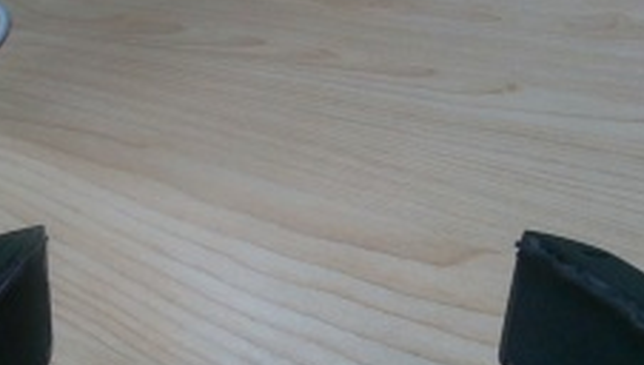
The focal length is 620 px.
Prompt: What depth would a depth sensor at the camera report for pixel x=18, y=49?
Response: Pixel x=18, y=49 has a depth from the camera of 32cm.

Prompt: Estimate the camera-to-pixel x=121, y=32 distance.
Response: The depth of pixel x=121, y=32 is 33cm.

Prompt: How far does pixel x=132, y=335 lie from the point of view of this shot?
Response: From the viewpoint of this photo, pixel x=132, y=335 is 17cm away.

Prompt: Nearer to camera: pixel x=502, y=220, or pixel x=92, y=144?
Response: Checking pixel x=502, y=220 against pixel x=92, y=144, the one with less depth is pixel x=502, y=220.

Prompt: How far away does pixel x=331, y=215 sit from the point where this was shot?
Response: From the lens, pixel x=331, y=215 is about 21cm away.

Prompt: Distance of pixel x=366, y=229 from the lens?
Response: The depth of pixel x=366, y=229 is 21cm.

